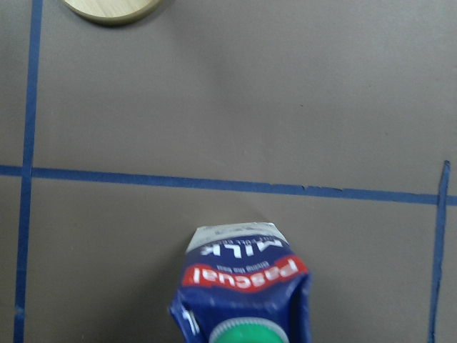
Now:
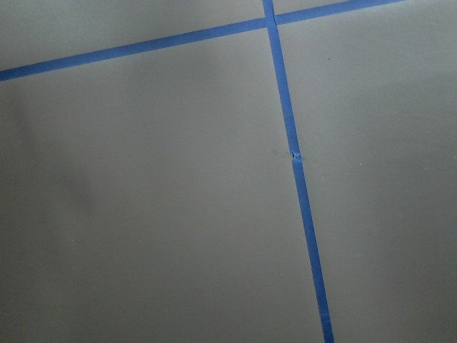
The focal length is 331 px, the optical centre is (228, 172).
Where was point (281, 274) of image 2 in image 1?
out of view
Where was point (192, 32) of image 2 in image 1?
out of view
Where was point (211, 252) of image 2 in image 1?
out of view
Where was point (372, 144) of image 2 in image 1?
[99, 318]
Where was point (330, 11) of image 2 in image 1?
[89, 177]
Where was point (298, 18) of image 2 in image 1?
[57, 176]
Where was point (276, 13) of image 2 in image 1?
[36, 165]
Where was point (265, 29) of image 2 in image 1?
[22, 178]
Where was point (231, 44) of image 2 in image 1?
out of view
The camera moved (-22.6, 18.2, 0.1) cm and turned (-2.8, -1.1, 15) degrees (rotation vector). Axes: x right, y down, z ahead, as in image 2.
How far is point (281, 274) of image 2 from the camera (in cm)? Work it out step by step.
Match in image 1: out of view, so can't triangulate
Depth: about 33.9 cm
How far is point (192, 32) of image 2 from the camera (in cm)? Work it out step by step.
Match in image 1: out of view, so can't triangulate
Depth: about 32.7 cm
